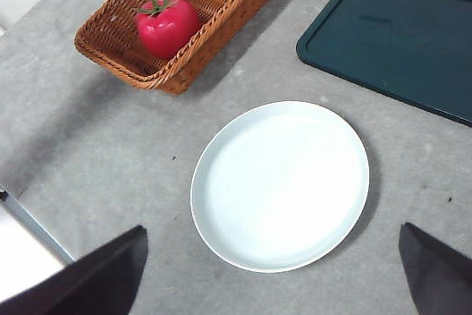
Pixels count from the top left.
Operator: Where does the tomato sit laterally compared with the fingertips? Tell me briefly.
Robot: Maybe 12.9 centimetres left.
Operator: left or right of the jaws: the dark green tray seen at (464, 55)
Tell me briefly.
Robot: Right, as far as I can tell.
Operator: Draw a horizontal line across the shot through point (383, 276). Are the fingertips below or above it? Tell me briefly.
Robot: The fingertips appear above point (383, 276) in the shot.
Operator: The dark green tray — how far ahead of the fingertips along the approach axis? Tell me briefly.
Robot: About 32.9 centimetres along the axis.
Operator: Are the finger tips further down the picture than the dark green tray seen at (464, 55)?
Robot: Yes.
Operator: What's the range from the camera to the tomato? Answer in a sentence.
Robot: I'd say 49.7 centimetres.
